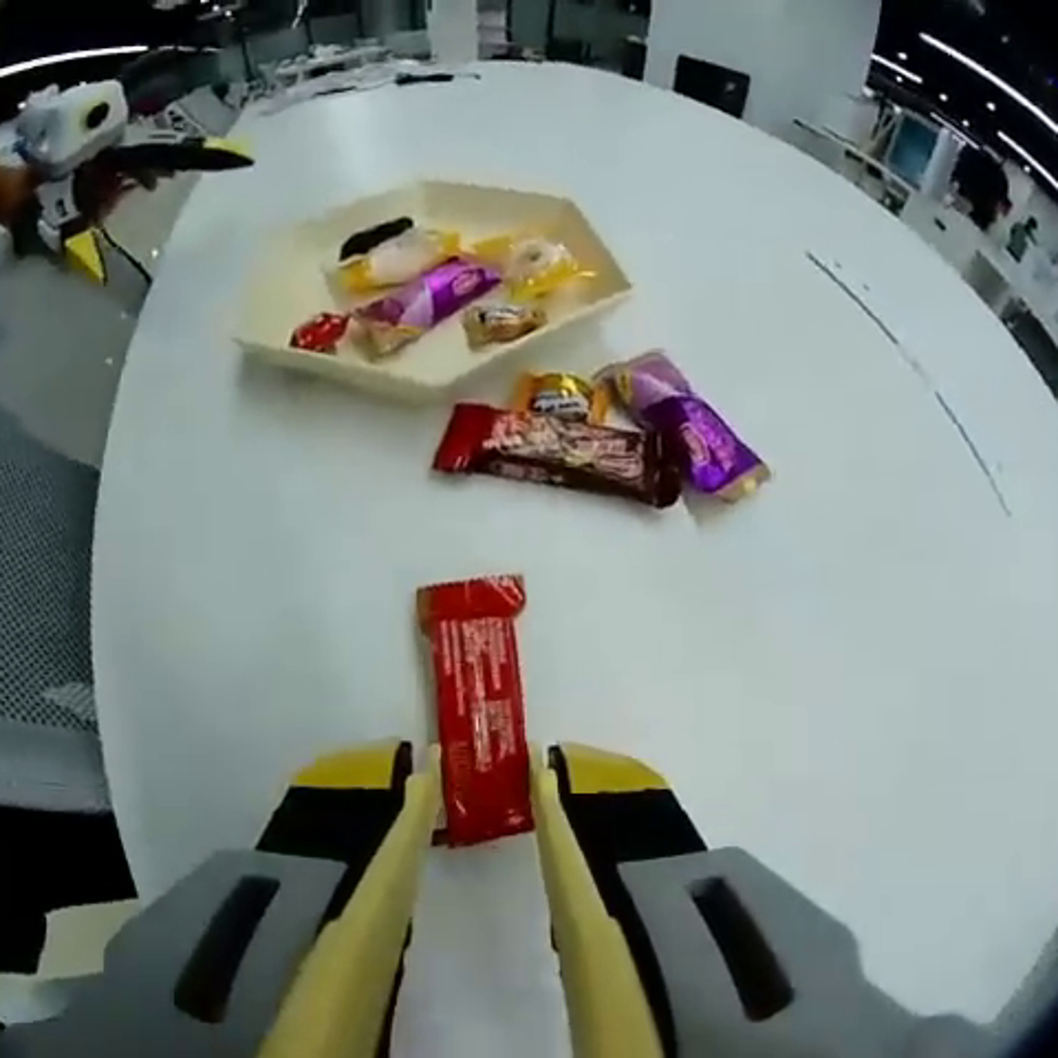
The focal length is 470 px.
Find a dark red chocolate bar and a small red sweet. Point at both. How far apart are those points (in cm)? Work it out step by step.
Dark red chocolate bar: pixel (523, 446), depth ≈ 17.9 cm
Small red sweet: pixel (322, 331), depth ≈ 20.1 cm
Gap across the image ≈ 11.4 cm
Depth gap = 20.1 - 17.9 = 2.2 cm
Straight-line distance = √(gap across the image² + depth gap²) = √(11.4² + 2.2²) = 11.6 cm
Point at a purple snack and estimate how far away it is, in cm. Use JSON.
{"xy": [655, 395], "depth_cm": 18.5}
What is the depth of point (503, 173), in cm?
34.0
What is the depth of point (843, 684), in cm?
14.4
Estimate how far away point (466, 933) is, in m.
0.113
